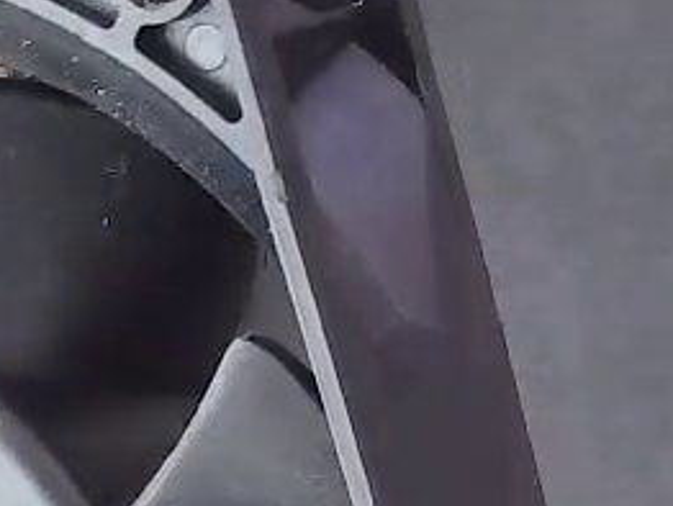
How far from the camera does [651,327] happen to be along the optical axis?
325mm

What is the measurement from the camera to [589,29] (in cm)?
33.3

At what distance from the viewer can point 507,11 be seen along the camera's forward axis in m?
0.341

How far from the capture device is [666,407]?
32.3cm

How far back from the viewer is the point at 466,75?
0.344m

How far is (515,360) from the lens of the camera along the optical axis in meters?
0.337

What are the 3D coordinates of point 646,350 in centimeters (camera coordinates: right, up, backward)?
(7.2, -2.3, -32.6)

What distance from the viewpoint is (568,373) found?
33.2 cm

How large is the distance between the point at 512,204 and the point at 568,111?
26mm

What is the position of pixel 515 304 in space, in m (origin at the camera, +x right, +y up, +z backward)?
(0.043, -0.012, -0.338)

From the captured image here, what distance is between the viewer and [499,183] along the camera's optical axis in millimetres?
340

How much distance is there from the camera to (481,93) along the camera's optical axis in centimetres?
34.2

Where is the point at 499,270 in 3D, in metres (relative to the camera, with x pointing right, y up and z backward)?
(0.039, -0.004, -0.339)
